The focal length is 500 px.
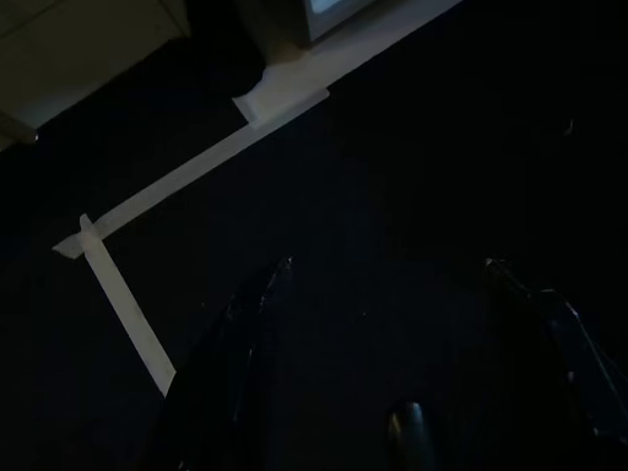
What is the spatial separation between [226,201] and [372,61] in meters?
0.305

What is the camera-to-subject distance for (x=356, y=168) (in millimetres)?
725

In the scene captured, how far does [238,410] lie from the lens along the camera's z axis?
2.86 inches

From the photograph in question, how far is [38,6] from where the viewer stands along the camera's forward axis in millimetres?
825

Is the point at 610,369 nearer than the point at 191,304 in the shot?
Yes

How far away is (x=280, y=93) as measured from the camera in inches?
29.70

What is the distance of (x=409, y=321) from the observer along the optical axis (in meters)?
0.690

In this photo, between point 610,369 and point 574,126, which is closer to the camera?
point 610,369

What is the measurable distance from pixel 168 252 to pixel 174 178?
4.32 inches

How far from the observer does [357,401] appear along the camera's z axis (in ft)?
2.247

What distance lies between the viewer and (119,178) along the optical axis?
76.4 cm

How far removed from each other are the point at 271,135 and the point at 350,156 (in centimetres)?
12.2

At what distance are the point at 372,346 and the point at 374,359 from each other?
1.8 centimetres

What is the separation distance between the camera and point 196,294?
726mm

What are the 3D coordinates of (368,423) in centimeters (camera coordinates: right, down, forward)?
(7.5, 25.3, 68.0)

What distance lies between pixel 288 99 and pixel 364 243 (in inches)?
9.71

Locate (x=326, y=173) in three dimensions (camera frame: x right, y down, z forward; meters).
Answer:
(0.020, -0.091, 0.728)

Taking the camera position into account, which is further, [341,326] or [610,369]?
[341,326]

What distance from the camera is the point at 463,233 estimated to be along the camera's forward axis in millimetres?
699

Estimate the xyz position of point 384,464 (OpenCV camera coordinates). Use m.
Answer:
(0.095, 0.305, 0.672)

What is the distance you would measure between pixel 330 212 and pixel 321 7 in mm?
288
